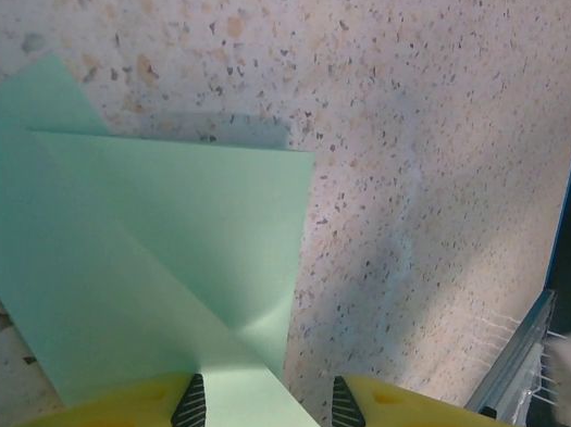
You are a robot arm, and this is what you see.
How far past the fingertips, in the pointing direction, is the mint-green paper located at <166, 250>? Reply in plain English.
Something like 0.4 inches.
In the wrist view, how should the gripper be shifted to sit in line with the mint-green paper located at <166, 250>? Reply in plain English.
Move 0.9 inches left and 1.2 inches up.
